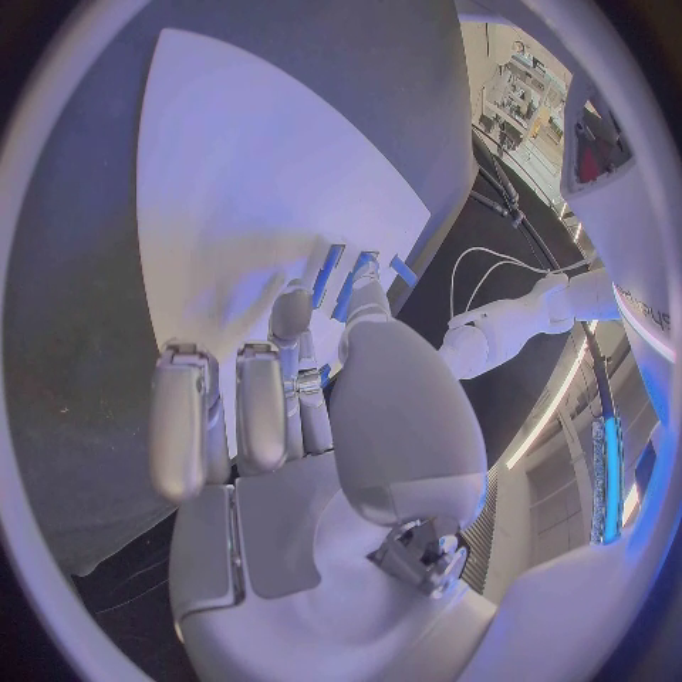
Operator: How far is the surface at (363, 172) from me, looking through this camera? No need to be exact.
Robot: 5 in
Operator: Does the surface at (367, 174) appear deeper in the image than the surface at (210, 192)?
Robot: yes
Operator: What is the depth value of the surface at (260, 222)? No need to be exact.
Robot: 4 in
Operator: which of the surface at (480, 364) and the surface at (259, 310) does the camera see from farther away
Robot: the surface at (480, 364)
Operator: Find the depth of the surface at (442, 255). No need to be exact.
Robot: 26 in
